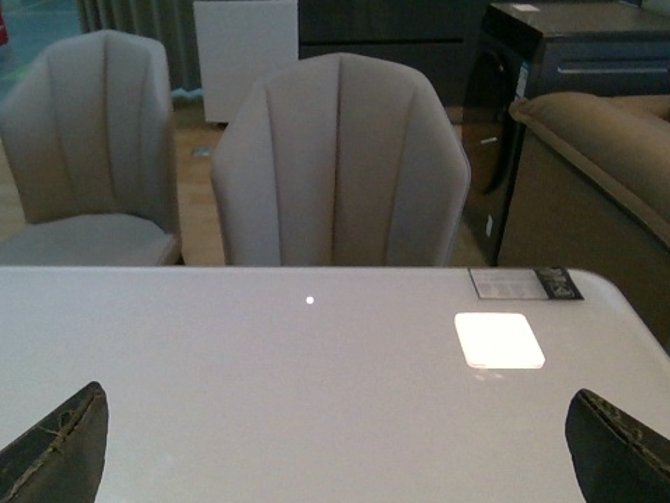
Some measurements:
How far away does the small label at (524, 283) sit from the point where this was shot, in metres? about 0.813 metres
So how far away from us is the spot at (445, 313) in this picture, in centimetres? about 74.7 centimetres
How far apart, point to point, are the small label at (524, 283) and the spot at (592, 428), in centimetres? about 75.3 centimetres
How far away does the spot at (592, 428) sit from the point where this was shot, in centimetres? about 9.5 centimetres
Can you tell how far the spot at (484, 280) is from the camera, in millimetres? about 823 millimetres
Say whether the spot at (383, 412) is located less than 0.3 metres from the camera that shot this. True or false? false
